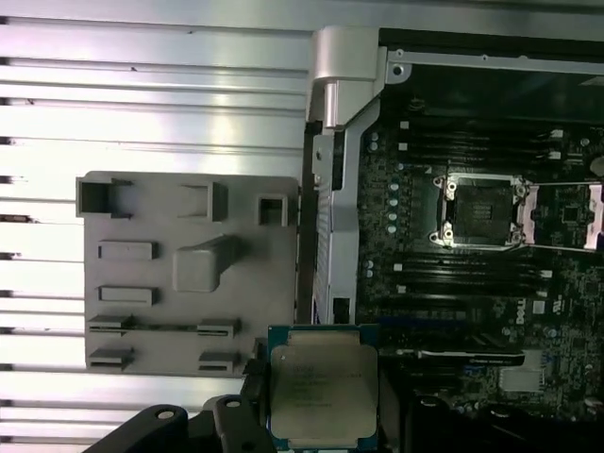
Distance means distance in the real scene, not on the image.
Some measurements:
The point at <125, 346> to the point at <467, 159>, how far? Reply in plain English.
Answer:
The point at <125, 346> and the point at <467, 159> are 39.8 centimeters apart.
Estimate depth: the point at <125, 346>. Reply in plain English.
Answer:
The photo places the point at <125, 346> at a depth of 38.6 centimeters.
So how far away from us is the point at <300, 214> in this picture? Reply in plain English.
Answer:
The z-distance from the camera to the point at <300, 214> is 37.9 centimeters.
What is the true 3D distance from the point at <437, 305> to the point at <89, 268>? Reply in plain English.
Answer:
Going straight from the point at <437, 305> to the point at <89, 268> covers 35.8 centimeters.
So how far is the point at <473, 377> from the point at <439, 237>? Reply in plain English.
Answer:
The direct distance between the point at <473, 377> and the point at <439, 237> works out to 15.0 centimeters.
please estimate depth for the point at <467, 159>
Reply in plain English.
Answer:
The scene depth at the point at <467, 159> is 36.8 centimeters.
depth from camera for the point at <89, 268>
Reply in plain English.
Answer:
Seen from the camera, the point at <89, 268> lies at a depth of 38.1 centimeters.
